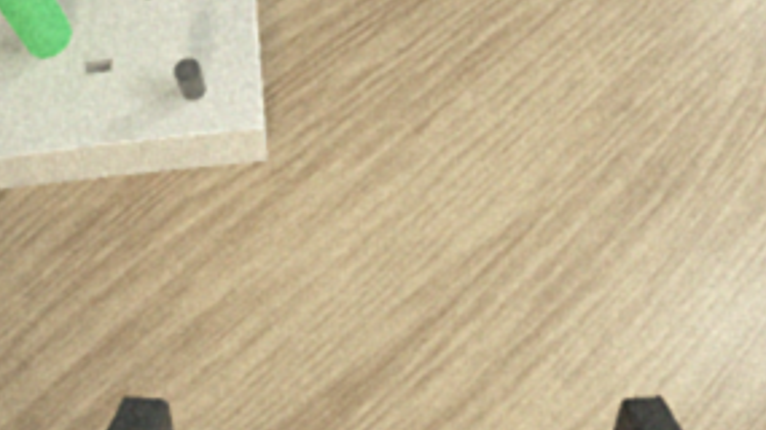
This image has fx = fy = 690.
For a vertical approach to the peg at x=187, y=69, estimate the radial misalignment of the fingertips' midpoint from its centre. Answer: 13 centimetres
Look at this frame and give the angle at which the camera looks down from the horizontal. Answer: 74 degrees
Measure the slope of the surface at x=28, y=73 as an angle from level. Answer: 0 degrees
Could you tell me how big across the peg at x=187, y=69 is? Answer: 1 centimetre
